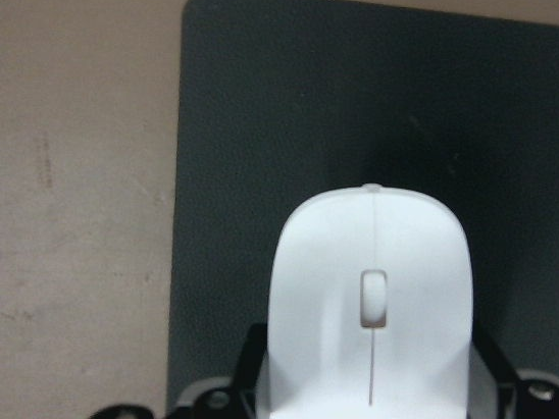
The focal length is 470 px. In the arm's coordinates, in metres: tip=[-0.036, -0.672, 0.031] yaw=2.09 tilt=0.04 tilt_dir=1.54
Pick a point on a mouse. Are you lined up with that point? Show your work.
Mouse: at (370, 309)
Going straight down, the gripper lands at: (363, 345)
Offset right in the picture ≈ 0.000 m
Offset up in the picture ≈ 0.023 m
Picture right, in the arm's axes = (cos(yaw), sin(yaw)) = (cos(2.09), sin(2.09)) = (-0.496, 0.868)
Picture up, in the arm's axes = (-sin(yaw), cos(yaw)) = (-0.868, -0.496)
Move = offset right × picture right + offset up × picture up = 0.000 × (-0.496, 0.868) + 0.023 × (-0.868, -0.496) = (-0.020, -0.011) m
New position = tip + move = (-0.036, -0.672) + (-0.020, -0.011) = (-0.056, -0.683) m
Length of the move = √((-0.020)² + (-0.011)²) = 0.023 m
Lined up (within 0.02 m)? 0.023 ≥ 0.02, so no
